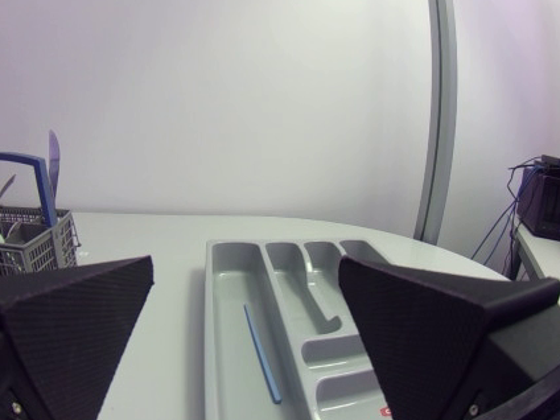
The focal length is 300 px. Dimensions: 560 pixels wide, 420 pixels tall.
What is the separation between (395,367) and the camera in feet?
0.227

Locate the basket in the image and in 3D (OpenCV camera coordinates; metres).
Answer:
[3,239], at (-0.331, 0.045, 0.247)

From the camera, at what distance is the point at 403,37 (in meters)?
0.787

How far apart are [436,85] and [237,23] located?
53.8 cm

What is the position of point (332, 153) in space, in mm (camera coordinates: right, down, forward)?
(152, -159, 846)

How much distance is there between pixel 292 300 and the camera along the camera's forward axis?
43.2cm

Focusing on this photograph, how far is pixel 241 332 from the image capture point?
35.1 cm

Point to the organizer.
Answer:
(293, 321)

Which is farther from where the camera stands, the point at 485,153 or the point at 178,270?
the point at 485,153

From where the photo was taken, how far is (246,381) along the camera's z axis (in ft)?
0.894

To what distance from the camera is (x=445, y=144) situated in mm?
630

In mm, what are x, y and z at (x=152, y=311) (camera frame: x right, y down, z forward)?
(-169, 141, 367)

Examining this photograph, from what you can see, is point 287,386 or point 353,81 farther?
point 353,81

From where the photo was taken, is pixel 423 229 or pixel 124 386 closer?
pixel 124 386

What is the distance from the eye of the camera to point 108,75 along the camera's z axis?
0.638 m

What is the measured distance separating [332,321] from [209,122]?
1.959ft

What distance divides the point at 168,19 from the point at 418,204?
0.966 metres

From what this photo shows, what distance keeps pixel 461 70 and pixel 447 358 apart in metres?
1.140

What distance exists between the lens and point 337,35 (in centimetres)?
74.6
